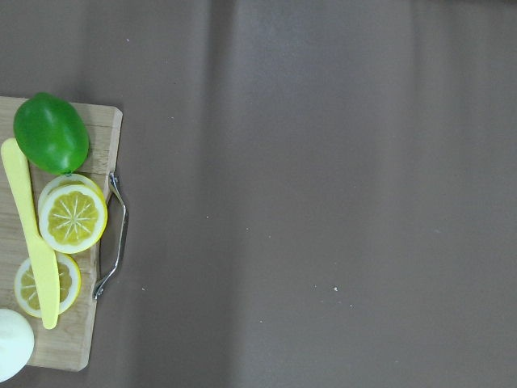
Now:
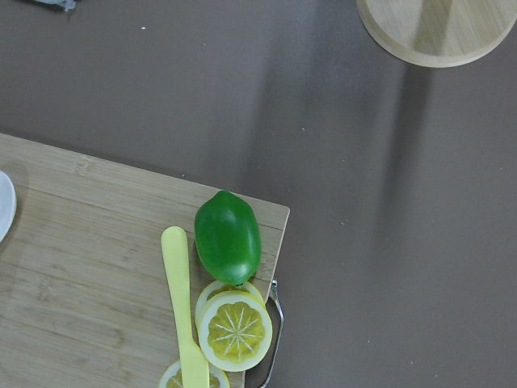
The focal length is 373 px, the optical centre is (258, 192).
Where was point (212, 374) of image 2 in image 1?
[60, 263]
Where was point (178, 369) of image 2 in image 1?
[30, 264]
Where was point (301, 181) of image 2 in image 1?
[131, 86]
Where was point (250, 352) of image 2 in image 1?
[88, 233]
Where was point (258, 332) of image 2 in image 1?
[93, 215]
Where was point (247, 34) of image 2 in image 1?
out of view
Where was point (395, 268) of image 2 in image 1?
[224, 148]
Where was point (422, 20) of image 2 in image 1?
out of view
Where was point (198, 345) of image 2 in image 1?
[42, 237]
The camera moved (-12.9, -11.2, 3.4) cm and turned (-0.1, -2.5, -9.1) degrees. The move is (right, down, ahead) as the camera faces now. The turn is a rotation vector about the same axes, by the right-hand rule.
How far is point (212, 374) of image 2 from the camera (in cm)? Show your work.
In image 1: (60, 263)
Lens distortion: small
Corrected for the turn = (60, 263) rotated by (0.1, 2.5, 9.1) degrees = (72, 231)
Parallax in y = 231 - 374 = -143 px
Pixels from centre = 231 - 192 = 39 px
Depth = (focal length * move down - pixels from centre * move ahead) / parallax = (373 * (-11.2) - 39 * 3.4) / (-143) = (-4177.6 - 132.6) / (-143) = -4310.2 / (-143) = 30.1 cm
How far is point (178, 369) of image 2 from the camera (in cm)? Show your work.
In image 1: (30, 264)
Lens distortion: small
Corrected for the turn = (30, 264) rotated by (0.1, 2.5, 9.1) degrees = (44, 227)
Parallax in y = 227 - 369 = -142 px
Pixels from centre = 227 - 192 = 35 px
Depth = (focal length * move down - pixels from centre * move ahead) / parallax = (373 * (-11.2) - 35 * 3.4) / (-142) = (-4177.6 - 119) / (-142) = -4296.6 / (-142) = 30.3 cm
